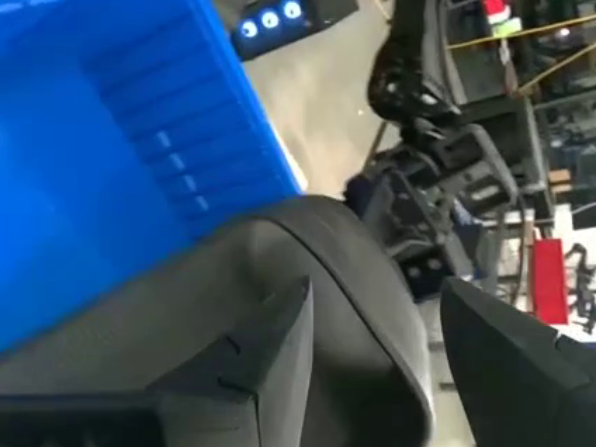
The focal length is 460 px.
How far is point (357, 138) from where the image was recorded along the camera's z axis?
121.30 inches

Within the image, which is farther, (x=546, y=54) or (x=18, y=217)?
(x=546, y=54)

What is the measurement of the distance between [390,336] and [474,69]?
200.06 inches

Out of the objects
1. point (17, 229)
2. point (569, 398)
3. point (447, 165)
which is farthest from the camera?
point (17, 229)

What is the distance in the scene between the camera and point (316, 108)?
2.70 metres

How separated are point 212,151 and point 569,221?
390.4 cm

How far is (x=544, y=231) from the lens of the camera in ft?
12.13

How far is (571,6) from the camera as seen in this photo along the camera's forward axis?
378.2cm

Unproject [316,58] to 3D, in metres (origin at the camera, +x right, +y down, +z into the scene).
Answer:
(0.121, -1.010, 2.790)

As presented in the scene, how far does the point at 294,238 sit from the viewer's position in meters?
0.18

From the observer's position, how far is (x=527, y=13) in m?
3.94

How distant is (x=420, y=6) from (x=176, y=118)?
31.1 centimetres

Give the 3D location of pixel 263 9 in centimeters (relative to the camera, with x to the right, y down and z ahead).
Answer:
(-14.0, -89.8, 192.7)

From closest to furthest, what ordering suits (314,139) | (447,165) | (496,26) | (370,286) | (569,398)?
(569,398), (370,286), (447,165), (314,139), (496,26)

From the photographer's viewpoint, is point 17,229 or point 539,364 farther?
point 17,229

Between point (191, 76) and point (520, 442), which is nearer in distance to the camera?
point (520, 442)

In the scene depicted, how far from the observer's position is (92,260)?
543 mm

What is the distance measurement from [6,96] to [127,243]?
0.649ft

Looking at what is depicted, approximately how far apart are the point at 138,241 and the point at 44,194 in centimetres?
11.8

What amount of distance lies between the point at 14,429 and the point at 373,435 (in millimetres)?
155

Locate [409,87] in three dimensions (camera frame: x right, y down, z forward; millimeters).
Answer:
(93, -113, 373)

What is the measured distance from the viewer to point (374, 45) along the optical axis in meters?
3.58

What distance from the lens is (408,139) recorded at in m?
0.36
